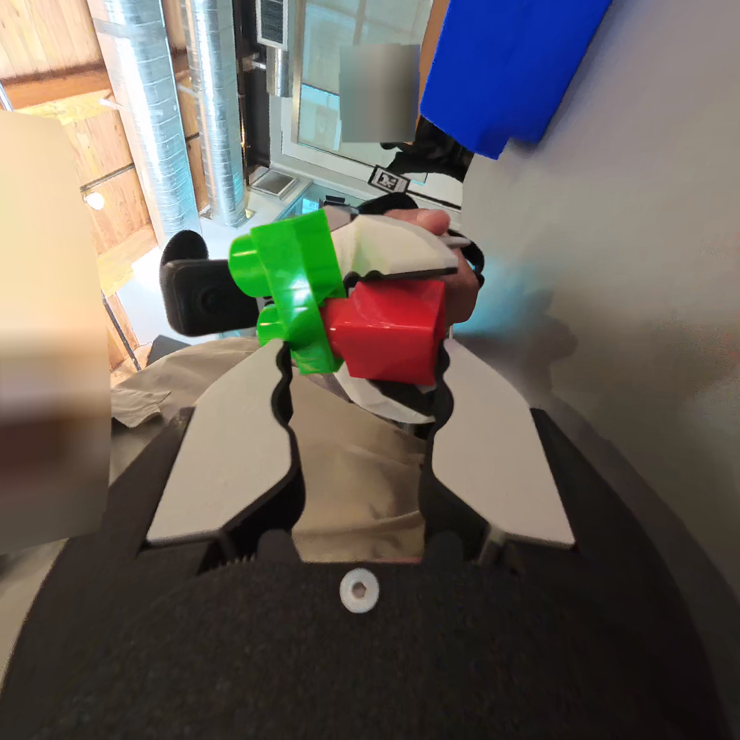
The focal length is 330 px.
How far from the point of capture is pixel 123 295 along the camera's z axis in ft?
10.53

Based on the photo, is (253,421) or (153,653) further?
(253,421)

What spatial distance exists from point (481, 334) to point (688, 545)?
195 mm

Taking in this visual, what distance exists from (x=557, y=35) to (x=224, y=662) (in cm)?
36.0

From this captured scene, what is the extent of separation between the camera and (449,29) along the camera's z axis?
0.23 m

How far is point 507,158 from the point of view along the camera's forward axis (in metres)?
0.36

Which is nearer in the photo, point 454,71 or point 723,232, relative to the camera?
point 723,232

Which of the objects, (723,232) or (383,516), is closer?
(723,232)

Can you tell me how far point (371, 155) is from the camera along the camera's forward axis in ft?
15.40

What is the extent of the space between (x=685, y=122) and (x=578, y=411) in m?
0.11

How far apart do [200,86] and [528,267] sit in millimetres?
3750

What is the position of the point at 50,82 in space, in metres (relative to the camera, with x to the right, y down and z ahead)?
(-2.172, -1.959, 2.139)

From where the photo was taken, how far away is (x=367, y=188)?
471.3 cm

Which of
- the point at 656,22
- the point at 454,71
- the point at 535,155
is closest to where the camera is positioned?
the point at 656,22

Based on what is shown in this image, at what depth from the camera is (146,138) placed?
94.24 inches

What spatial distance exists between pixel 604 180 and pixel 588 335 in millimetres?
84

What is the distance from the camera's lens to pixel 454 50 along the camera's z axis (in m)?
0.23

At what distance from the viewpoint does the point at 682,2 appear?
0.14 metres

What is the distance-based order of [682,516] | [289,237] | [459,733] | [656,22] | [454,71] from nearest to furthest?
1. [459,733]
2. [682,516]
3. [289,237]
4. [656,22]
5. [454,71]

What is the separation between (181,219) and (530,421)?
3.67 metres

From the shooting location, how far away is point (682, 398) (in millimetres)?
87

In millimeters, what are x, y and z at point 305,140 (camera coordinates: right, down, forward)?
(-967, -3403, 4744)

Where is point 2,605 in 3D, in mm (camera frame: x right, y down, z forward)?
(-257, 164, 227)
